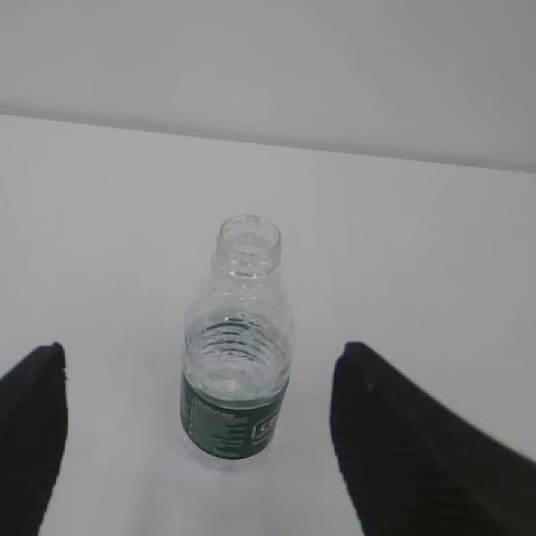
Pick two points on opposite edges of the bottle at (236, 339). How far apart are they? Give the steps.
Actual size ≈ 5.6 cm
Endpoints: (184, 338), (289, 342)
Apparent size = sqrt((289 - 184)^2 + (342 - 338)^2) = 105 px
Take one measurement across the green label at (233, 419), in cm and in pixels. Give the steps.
Actual size ≈ 5.6 cm
Endpoints: (181, 414), (274, 424)
Apparent size = sqrt((274 - 181)^2 + (424 - 414)^2) = 94 px
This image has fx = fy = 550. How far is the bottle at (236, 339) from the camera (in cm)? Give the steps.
Depth = focal length * actual size / apparent size = 550 * 5.6 / 105 = 29.3 cm
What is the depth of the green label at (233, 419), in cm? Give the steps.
Depth = focal length * actual size / apparent size = 550 * 5.6 / 94 = 32.8 cm
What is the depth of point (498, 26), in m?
0.522
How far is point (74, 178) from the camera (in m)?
0.575
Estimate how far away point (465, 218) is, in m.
0.552
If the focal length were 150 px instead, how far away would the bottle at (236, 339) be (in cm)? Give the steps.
Depth = focal length * actual size / apparent size = 150 * 5.6 / 105 = 8.0 cm
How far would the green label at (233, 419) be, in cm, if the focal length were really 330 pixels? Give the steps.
Depth = focal length * actual size / apparent size = 330 * 5.6 / 94 = 19.7 cm
